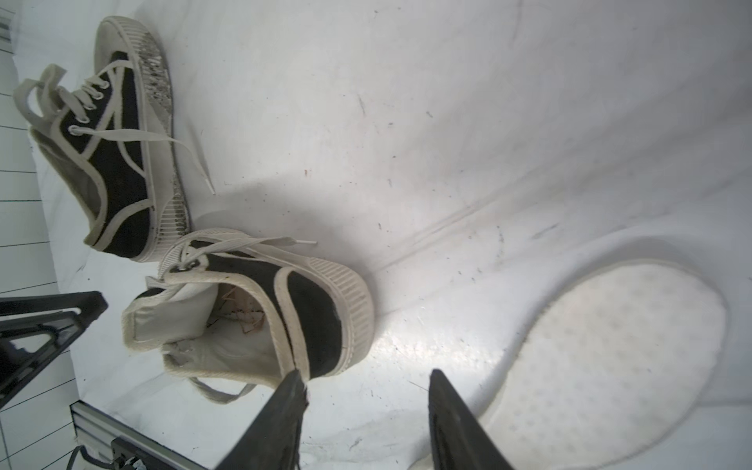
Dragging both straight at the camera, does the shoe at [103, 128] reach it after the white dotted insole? yes
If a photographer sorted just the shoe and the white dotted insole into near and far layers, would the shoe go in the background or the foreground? the background
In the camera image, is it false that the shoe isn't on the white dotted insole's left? yes
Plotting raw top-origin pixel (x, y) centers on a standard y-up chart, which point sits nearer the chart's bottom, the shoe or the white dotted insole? the shoe
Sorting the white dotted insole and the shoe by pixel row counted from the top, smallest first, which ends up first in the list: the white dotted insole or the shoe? the shoe
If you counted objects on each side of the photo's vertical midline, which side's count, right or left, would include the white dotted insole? right
